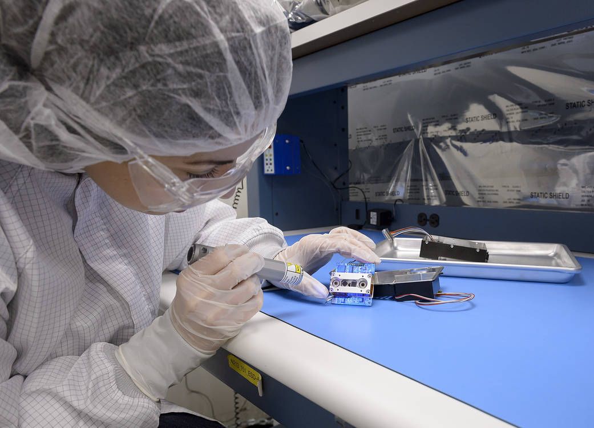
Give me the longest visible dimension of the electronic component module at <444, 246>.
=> about 16.4 cm
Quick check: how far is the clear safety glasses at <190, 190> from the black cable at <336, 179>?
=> about 78.9 cm
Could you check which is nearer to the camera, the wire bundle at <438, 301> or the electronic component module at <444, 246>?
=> the wire bundle
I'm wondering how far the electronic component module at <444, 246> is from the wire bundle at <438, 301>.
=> about 16.0 cm
